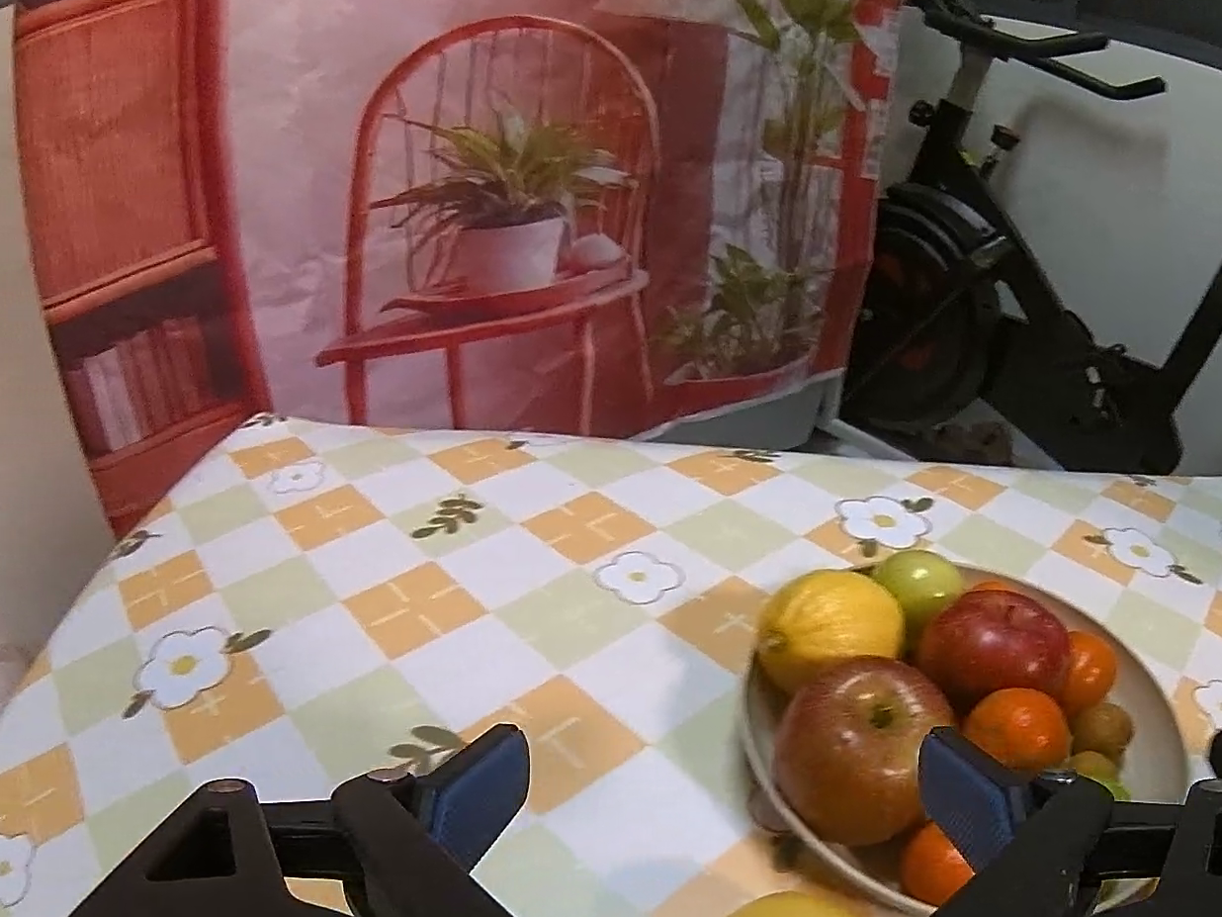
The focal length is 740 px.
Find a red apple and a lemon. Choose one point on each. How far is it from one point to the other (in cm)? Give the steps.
Red apple: pixel (853, 726), depth ≈ 22.9 cm
Lemon: pixel (831, 614), depth ≈ 27.5 cm
Gap across the image ≈ 3.2 cm
Depth gap = 27.5 - 22.9 = 4.6 cm
Total distance = √(gap across the image² + depth gap²) = √(3.2² + 4.6²) = 5.6 cm
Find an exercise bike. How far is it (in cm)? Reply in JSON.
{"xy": [935, 342], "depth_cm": 133.2}
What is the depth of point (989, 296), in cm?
122.7
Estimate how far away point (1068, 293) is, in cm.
135.1
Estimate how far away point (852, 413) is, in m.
1.512
